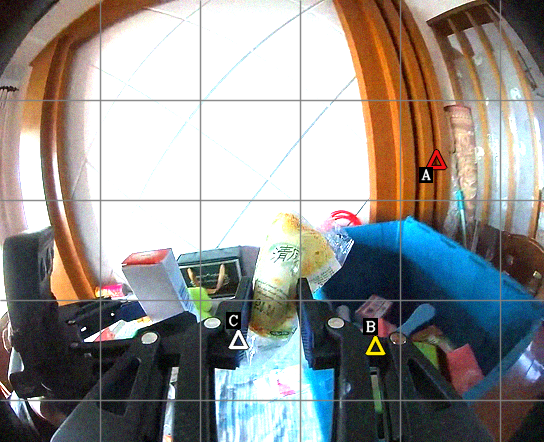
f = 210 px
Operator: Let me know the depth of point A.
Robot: 74.5 cm
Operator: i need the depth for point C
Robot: 7.3 cm
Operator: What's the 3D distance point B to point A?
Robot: 110.3 cm
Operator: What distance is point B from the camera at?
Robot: 6.4 cm
